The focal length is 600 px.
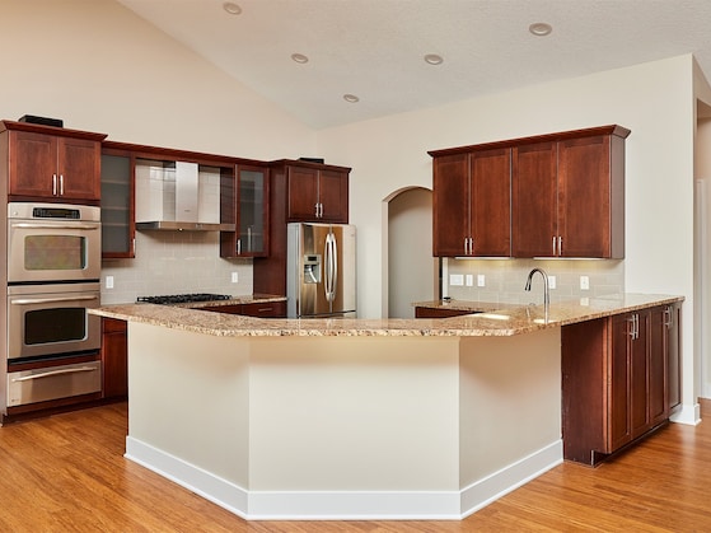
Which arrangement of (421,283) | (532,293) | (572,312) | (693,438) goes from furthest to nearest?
(421,283), (532,293), (693,438), (572,312)

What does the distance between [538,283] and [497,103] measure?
1737 millimetres

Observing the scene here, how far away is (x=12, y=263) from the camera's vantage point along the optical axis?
4.49 metres

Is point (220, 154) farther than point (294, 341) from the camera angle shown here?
Yes

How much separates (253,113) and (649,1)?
414 cm

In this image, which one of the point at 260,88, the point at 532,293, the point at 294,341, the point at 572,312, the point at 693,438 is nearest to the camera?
the point at 294,341

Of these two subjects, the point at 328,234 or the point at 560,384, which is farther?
the point at 328,234

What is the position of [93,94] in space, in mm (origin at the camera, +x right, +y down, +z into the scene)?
(-2427, -1591, 5462)

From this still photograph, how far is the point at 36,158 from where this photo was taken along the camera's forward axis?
459cm

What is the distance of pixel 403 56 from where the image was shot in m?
5.31

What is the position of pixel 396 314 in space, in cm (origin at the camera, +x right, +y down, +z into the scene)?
(56, 67, 826)

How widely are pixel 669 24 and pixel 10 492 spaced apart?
514cm

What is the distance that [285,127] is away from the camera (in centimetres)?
708

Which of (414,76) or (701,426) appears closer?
(701,426)

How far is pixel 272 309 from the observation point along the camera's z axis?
6.21 m

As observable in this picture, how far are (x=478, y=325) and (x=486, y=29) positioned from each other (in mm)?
2845

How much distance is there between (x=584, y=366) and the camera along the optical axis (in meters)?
3.78

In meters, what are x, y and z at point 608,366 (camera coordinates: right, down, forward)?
(1.55, 0.61, 3.70)

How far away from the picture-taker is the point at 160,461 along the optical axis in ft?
11.4

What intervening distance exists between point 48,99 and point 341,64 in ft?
8.69

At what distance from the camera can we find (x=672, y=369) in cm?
460

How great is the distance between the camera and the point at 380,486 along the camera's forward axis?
2.94 m

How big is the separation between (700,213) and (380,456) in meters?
4.28
